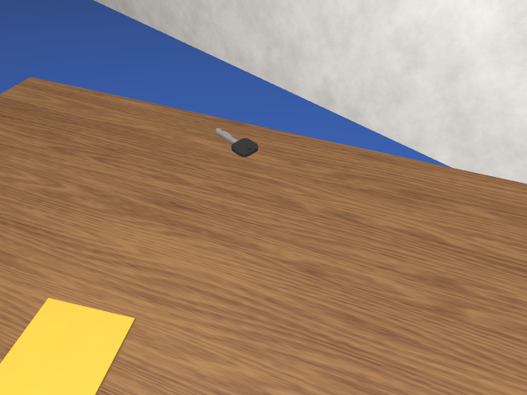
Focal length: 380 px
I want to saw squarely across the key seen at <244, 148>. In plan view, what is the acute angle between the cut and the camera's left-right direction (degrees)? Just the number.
45
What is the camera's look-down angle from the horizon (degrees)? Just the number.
44
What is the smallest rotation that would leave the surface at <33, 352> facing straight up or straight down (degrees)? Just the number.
0
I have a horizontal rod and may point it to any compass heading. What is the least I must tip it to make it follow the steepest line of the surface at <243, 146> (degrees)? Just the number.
1
